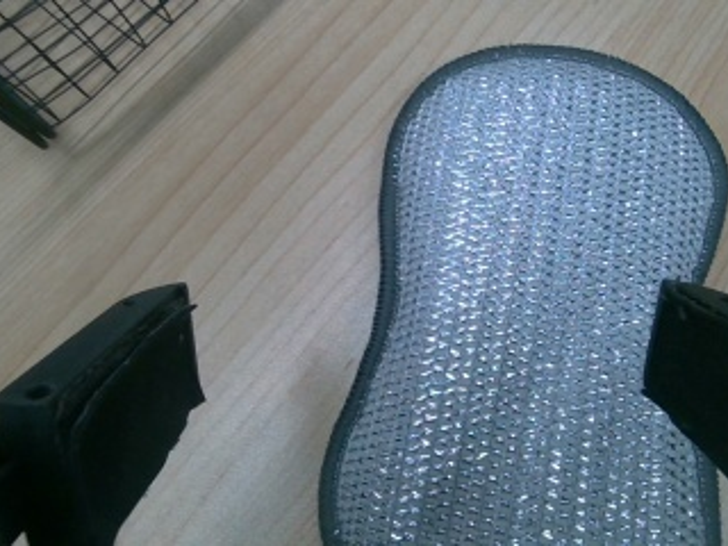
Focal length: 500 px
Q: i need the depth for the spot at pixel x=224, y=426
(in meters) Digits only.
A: 0.157
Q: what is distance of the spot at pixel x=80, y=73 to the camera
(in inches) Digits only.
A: 7.7
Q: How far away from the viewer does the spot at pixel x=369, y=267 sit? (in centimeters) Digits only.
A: 16.3
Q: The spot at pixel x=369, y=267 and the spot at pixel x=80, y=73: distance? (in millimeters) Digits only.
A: 141
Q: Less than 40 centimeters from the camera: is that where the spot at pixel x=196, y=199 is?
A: Yes.
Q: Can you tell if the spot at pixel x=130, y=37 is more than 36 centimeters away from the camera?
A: No.
